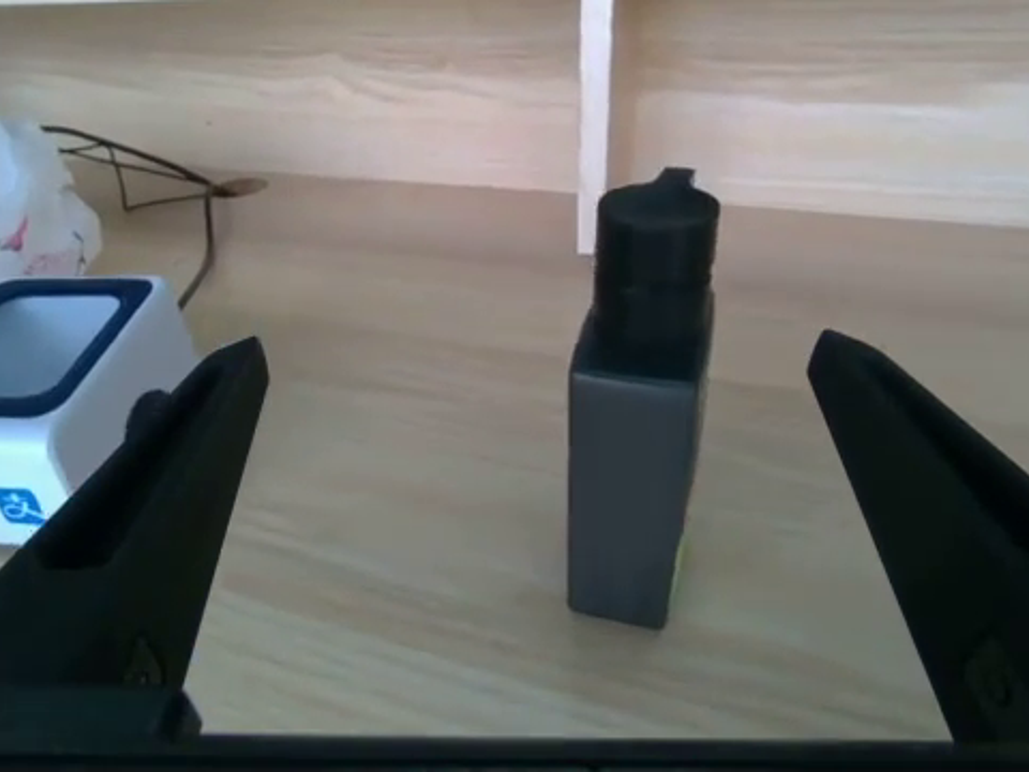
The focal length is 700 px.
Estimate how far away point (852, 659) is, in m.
0.222
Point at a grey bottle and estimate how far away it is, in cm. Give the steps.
Position in the image: (642, 483)
Opposite edges: (569, 387), (701, 402)
Span in the image = √((701 - 569)² + (402 - 387)²) = 133 px
True span ≈ 3.4 cm
Depth = focal length · true span / span in the image = 700 · 3.4 / 133 = 17.9 cm
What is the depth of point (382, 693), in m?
0.229
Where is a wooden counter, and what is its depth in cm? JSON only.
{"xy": [410, 535], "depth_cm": 28.0}
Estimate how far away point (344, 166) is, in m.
0.610
